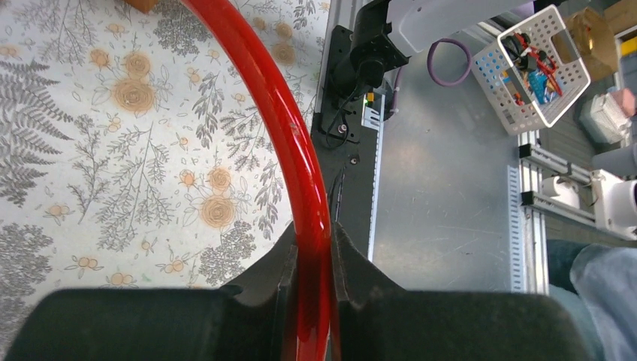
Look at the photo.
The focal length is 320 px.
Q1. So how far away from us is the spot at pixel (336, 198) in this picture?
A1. 19.1 in.

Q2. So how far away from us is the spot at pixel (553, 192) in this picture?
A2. 28.8 in.

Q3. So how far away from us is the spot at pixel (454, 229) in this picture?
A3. 23.1 in.

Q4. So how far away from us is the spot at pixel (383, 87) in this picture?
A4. 22.6 in.

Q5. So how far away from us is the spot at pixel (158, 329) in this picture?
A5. 1.2 in.

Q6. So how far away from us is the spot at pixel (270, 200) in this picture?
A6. 17.3 in.

